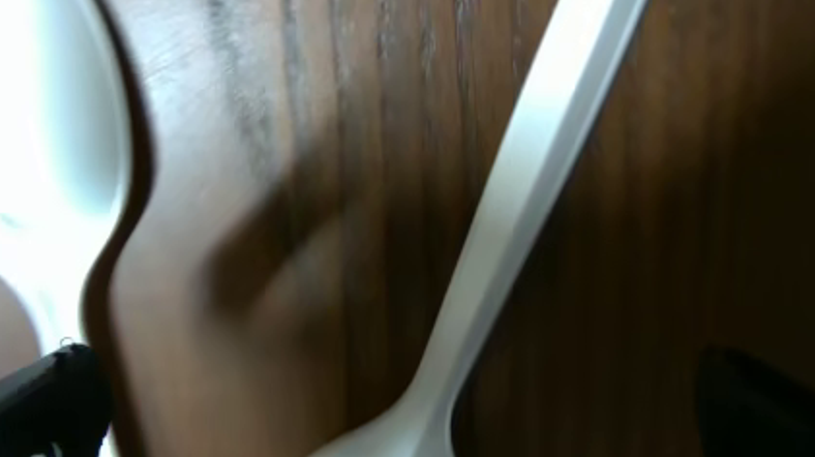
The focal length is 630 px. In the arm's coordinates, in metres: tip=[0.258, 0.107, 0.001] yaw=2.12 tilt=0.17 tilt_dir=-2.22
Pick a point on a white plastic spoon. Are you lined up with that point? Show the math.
White plastic spoon: at (12, 82)
Where the gripper would land: (394, 328)
Error right in the picture ≈ -0.062 m
Error up in the picture ≈ 0.042 m
Picture right, in the arm's axes = (cos(yaw), sin(yaw)) = (cos(2.12), sin(2.12)) = (-0.522, 0.853)
Picture up, in the arm's axes = (-sin(yaw), cos(yaw)) = (-0.853, -0.522)
Move = error right · picture right + error up · picture up = -0.062 · (-0.522, 0.853) + 0.042 · (-0.853, -0.522) = (-0.003, -0.075) m
Target = tip + move = (0.258, 0.107) + (-0.003, -0.075) = (0.255, 0.032) m
Length of the move = √((-0.003)² + (-0.075)²) = 0.075 m
Lined up (within 0.02 m)? 0.075 ≥ 0.02, so no
